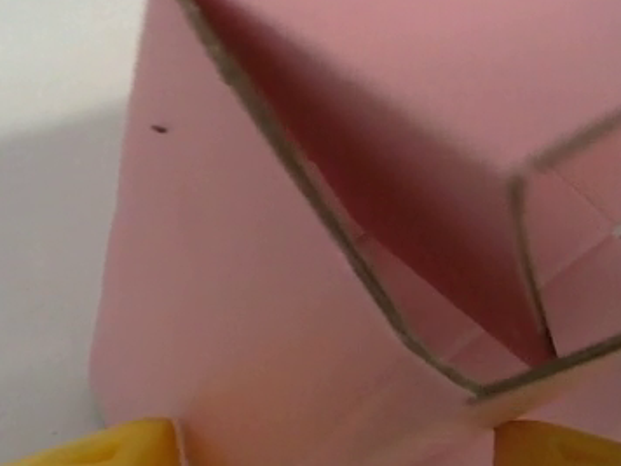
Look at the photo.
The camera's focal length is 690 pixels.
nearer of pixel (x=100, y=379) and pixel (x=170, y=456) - Pixel (x=170, y=456).
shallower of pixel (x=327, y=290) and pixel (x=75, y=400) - Pixel (x=327, y=290).
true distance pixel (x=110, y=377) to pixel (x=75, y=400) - 2.2 cm.
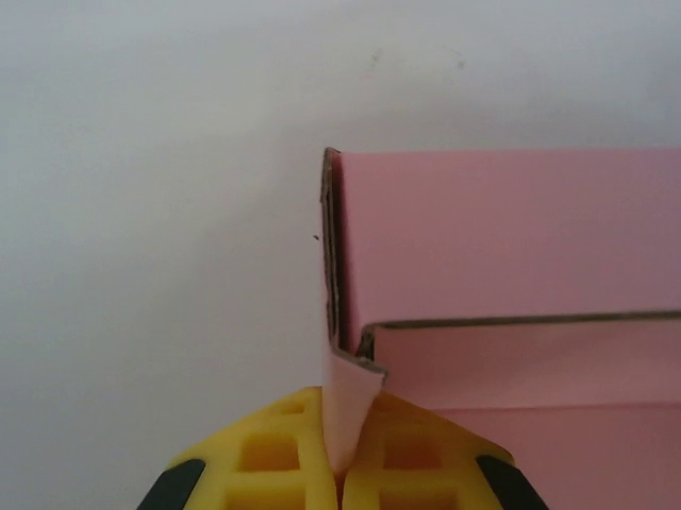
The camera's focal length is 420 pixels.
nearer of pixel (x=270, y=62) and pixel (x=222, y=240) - Pixel (x=222, y=240).
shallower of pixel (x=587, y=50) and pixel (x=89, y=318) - Pixel (x=89, y=318).
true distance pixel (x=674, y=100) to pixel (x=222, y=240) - 21.1 cm.
